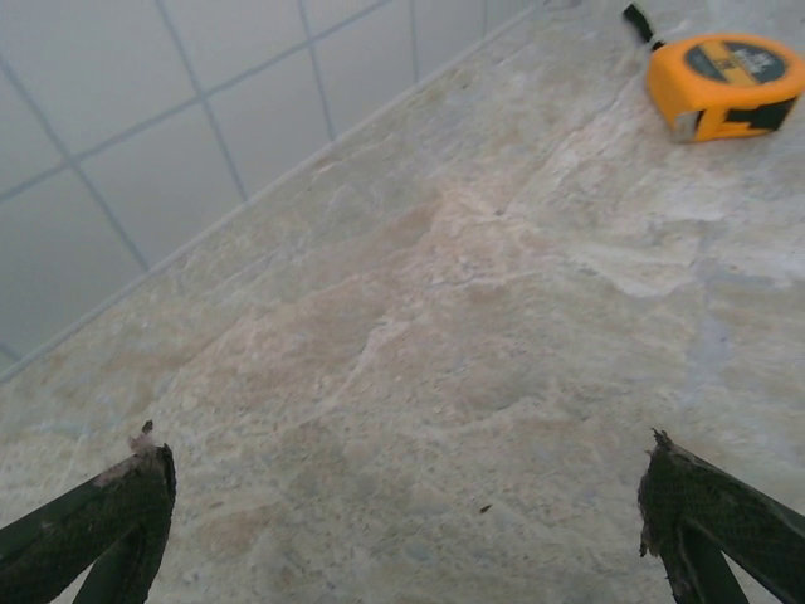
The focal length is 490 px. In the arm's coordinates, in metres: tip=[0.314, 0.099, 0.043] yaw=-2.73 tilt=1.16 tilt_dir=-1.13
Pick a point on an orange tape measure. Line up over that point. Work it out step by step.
Orange tape measure: pixel (717, 84)
Where the gripper would land: (418, 531)
Offset right in the picture ~ 0.133 m
Offset up in the picture ~ 0.169 m
Picture right, in the arm's axes = (cos(yaw), sin(yaw)) = (cos(-2.73), sin(-2.73)) = (-0.916, -0.400)
Picture up, in the arm's axes = (-sin(yaw), cos(yaw)) = (0.400, -0.916)
Move = offset right * picture right + offset up * picture up = 0.133 * (-0.916, -0.400) + 0.169 * (0.400, -0.916) = (-0.054, -0.208) m
New position = tip + move = (0.314, 0.099) + (-0.054, -0.208) = (0.260, -0.109) m
Length of the move = sqrt((-0.054)**2 + (-0.208)**2) = 0.215 m
Lined up before the move (within 0.02 m)? 0.215 >= 0.02, so no
